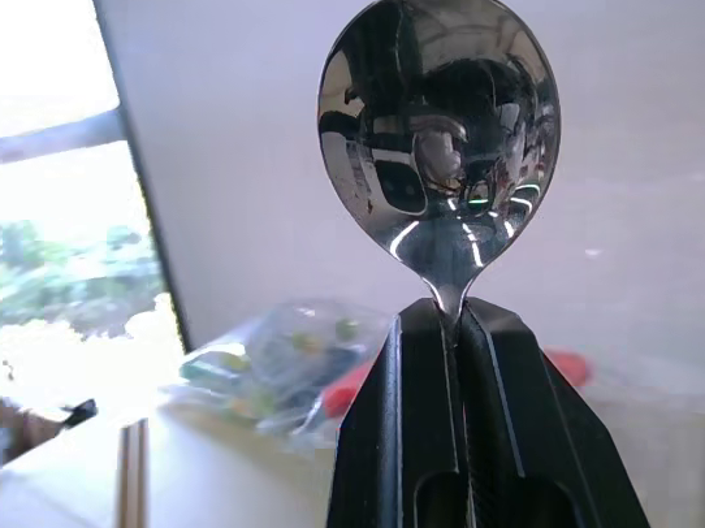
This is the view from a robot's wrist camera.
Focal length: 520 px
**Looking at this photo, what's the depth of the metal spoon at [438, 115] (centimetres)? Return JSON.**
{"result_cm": 9.9}

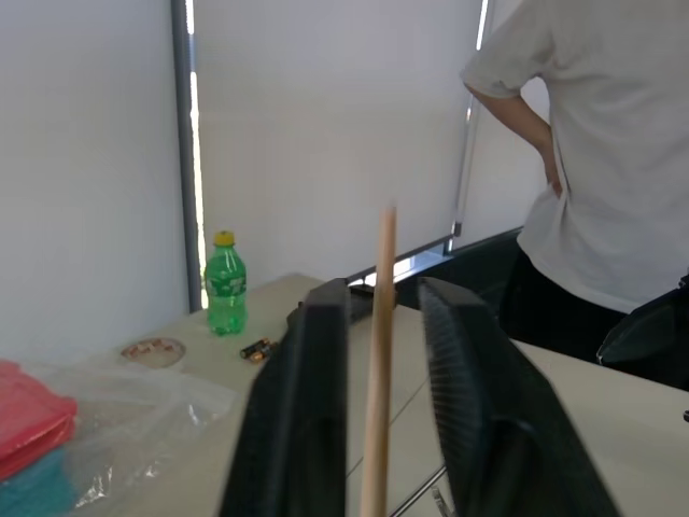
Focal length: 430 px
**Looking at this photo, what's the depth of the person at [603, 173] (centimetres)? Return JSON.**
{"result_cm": 83.2}

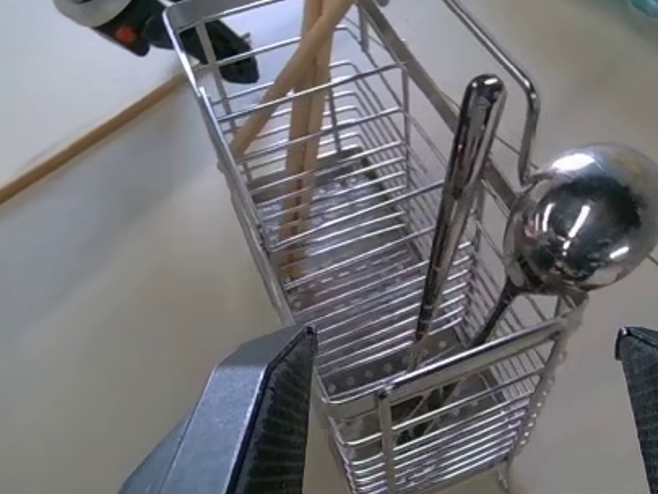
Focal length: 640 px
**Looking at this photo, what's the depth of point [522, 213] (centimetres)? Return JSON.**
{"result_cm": 18.7}

